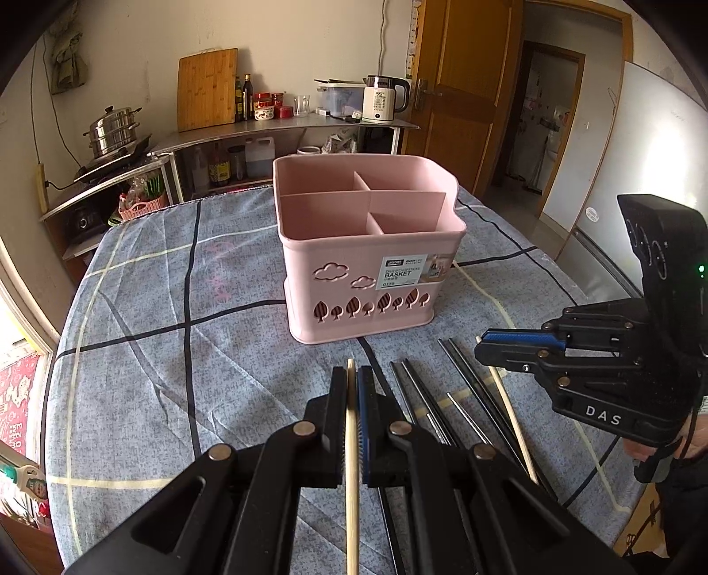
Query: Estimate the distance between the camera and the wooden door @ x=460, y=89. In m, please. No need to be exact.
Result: Approximately 1.06 metres.
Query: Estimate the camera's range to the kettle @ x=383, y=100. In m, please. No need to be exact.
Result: 0.94 metres from the camera.
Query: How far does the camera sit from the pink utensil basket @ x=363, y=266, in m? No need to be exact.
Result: Looks like 0.20 metres.
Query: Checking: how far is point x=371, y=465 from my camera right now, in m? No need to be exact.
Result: About 0.07 metres.
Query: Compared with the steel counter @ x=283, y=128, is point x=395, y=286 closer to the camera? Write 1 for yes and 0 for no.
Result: 1
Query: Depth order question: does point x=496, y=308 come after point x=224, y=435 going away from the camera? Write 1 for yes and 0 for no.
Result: 1
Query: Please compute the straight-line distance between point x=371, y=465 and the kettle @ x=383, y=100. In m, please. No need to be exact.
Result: Just about 1.29 metres.
